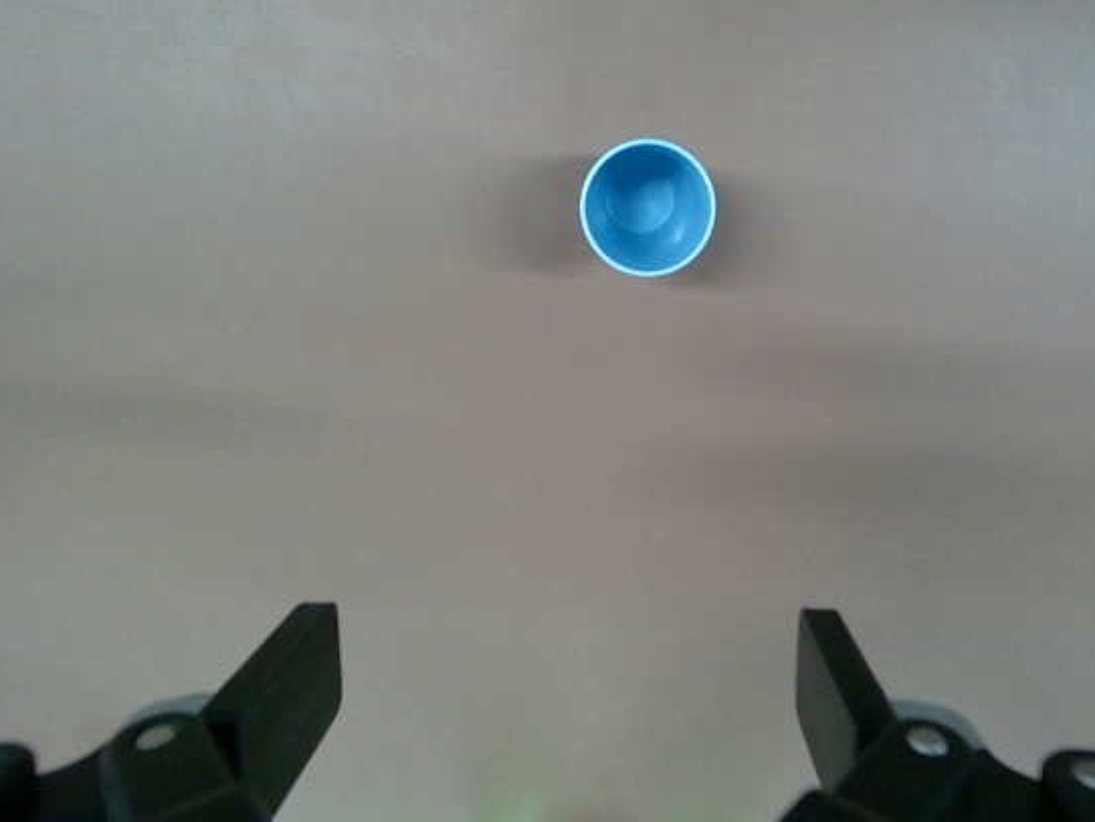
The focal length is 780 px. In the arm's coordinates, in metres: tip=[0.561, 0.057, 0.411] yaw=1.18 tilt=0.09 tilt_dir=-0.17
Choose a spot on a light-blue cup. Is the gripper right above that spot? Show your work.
Light-blue cup: pixel (647, 190)
Going straight down, the gripper lands at: (595, 306)
Gap right in the picture: about 0.038 m
Gap up in the picture: about 0.084 m
Picture right, in the arm's axes = (cos(yaw), sin(yaw)) = (cos(1.18), sin(1.18)) = (0.381, 0.925)
Picture up, in the arm's axes = (-sin(yaw), cos(yaw)) = (-0.925, 0.381)
Move = gap right * picture right + gap up * picture up = 0.038 * (0.381, 0.925) + 0.084 * (-0.925, 0.381) = (-0.063, 0.067) m
Goal = tip + move = (0.561, 0.057) + (-0.063, 0.067) = (0.498, 0.124) m
Distance to move = sqrt((-0.063)^2 + 0.067^2) = 0.092 m
Lined up (within 0.02 m)? 0.092 >= 0.02, so no
